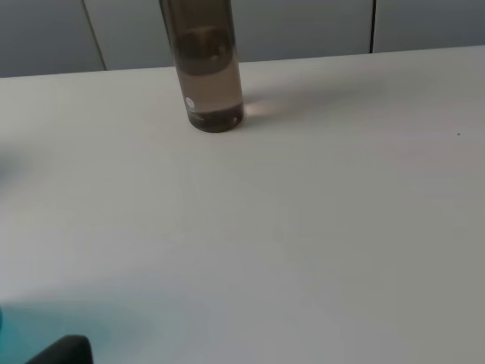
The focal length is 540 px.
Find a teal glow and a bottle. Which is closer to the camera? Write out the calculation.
Teal glow: at (53, 320), depth ≈ 35.6 cm
Bottle: at (208, 66), depth ≈ 44.7 cm
Compare the depths: 35.6 < 44.7
Answer: teal glow
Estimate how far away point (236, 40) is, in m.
0.676
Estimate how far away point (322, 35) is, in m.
0.663
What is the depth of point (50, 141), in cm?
49.3
